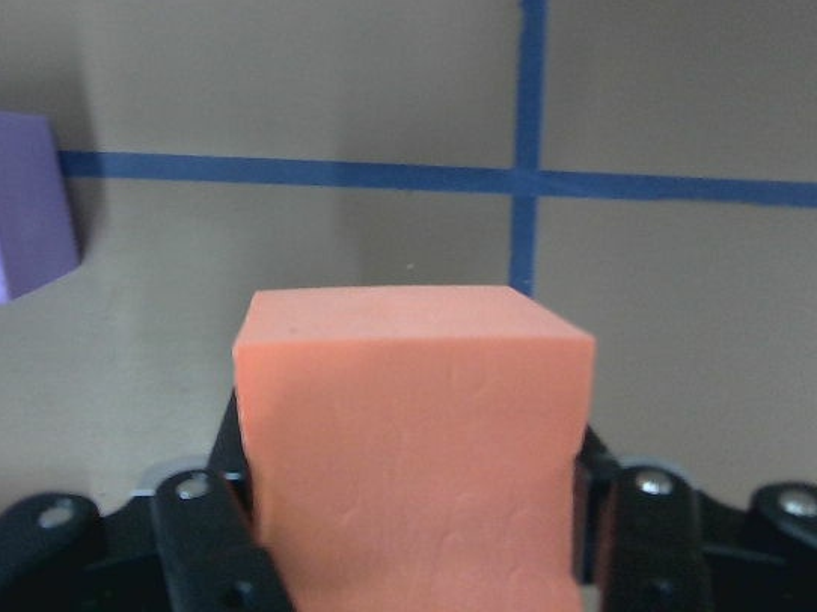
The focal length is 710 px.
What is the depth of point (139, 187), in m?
0.270
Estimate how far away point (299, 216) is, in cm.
27.2
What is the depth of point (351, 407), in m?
0.119
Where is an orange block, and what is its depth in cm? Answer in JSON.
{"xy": [413, 416], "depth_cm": 11.9}
